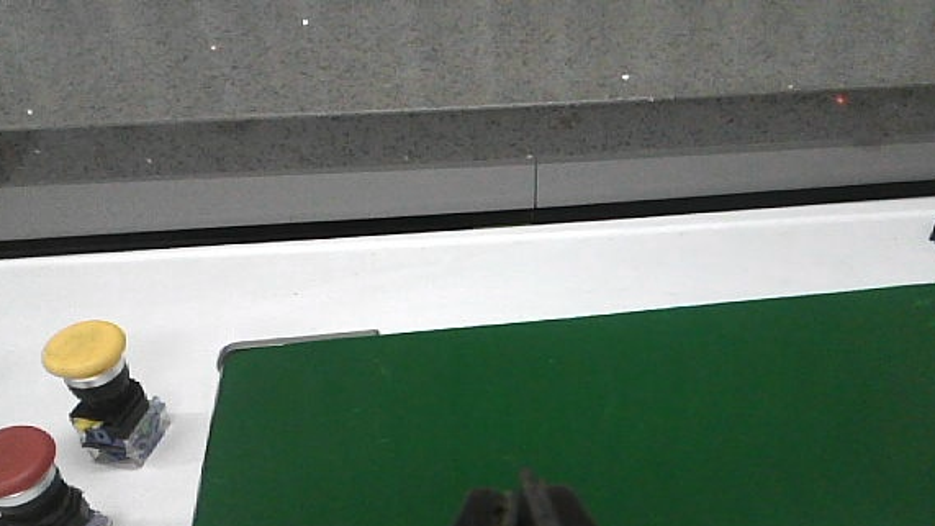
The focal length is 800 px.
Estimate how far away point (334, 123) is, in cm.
52.6
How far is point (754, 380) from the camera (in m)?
0.383
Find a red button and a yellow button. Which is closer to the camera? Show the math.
Red button: at (23, 451), depth: about 34.7 cm
Yellow button: at (89, 348), depth: about 39.3 cm
Depths: 34.7 < 39.3
Closer: red button
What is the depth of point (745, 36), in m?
0.600
